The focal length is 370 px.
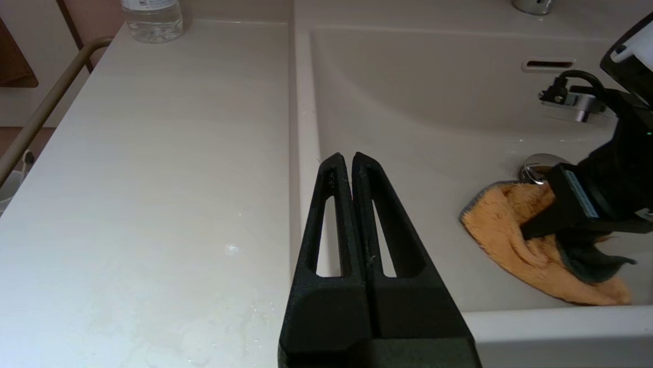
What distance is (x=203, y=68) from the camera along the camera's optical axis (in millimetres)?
440

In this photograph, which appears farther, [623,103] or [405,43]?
[405,43]

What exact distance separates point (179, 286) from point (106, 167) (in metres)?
0.14

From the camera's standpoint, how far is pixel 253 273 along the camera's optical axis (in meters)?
0.27

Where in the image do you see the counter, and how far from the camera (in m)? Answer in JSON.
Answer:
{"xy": [152, 172], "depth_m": 0.323}

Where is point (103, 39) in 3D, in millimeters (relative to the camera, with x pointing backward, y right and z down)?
(-503, -315, -204)

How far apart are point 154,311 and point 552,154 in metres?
0.49

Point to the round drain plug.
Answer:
(539, 166)

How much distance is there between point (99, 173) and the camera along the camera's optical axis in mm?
315

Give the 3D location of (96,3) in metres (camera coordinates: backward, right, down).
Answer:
(-0.507, -0.329, -0.257)

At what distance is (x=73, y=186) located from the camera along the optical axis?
303 mm

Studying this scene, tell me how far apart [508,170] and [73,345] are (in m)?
0.47

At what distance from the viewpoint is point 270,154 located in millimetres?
353

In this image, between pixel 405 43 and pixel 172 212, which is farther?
pixel 405 43

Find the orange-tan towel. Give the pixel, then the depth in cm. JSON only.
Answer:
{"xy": [518, 246], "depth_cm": 35.3}

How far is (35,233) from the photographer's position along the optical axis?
0.891 ft

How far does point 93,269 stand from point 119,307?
0.04 metres

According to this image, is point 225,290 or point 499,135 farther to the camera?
point 499,135

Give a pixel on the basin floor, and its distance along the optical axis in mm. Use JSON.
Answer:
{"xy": [433, 116], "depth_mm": 480}

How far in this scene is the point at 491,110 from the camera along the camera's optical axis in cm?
48.0

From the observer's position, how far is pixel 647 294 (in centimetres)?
35.9
